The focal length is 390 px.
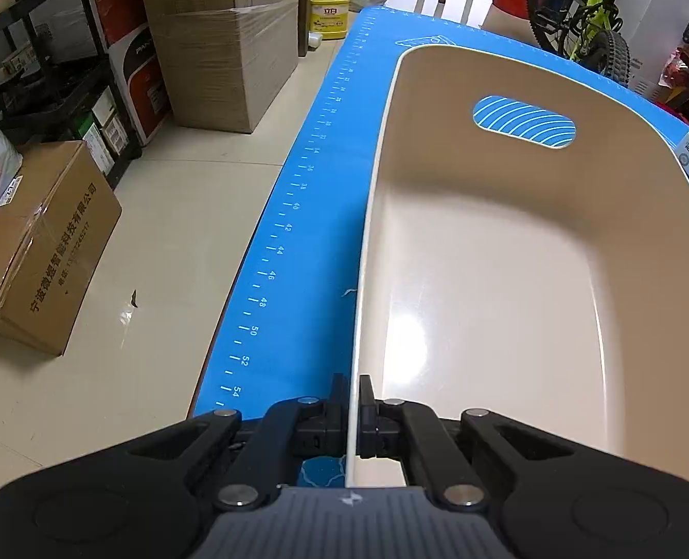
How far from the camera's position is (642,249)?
21.2cm

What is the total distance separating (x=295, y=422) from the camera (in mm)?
91

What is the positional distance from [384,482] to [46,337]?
0.732 m

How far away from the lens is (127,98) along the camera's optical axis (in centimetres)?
76.8

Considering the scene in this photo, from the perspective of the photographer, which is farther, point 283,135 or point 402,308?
point 283,135

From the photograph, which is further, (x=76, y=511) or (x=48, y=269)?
(x=48, y=269)

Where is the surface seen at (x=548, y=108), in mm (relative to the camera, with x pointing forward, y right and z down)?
(219, 139, -119)

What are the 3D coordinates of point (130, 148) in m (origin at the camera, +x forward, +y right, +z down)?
(0.872, -0.571, -0.353)

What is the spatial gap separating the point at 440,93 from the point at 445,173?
67 millimetres

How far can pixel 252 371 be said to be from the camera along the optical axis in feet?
0.694

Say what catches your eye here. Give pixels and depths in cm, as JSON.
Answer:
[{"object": "beige plastic bin", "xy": [507, 290], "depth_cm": 24.6}]

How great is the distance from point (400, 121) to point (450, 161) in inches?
2.15

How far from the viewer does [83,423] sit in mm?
590

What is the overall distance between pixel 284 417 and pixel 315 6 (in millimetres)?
1397

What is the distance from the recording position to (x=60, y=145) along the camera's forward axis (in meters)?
0.616

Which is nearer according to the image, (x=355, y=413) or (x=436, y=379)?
(x=355, y=413)

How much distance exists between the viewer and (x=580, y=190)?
0.258 meters

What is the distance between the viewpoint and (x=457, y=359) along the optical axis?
0.725ft
